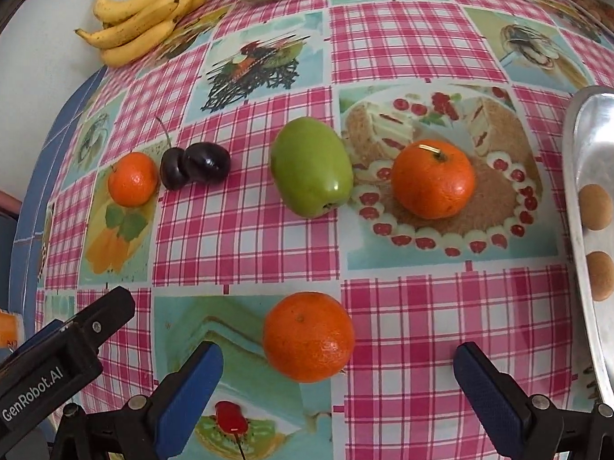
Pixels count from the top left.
> What's the depth to the tangerine located at (432, 177)?
(A) 14 mm (B) 99 mm (C) 27 mm (D) 51 mm
B
> What's the depth to the green fruit located at (311, 169)?
(A) 70 mm (B) 46 mm (C) 107 mm
C
> How wide is the green fruit located at (311, 169), so I know how far to open the claw?
(A) 33 mm (B) 16 mm
A
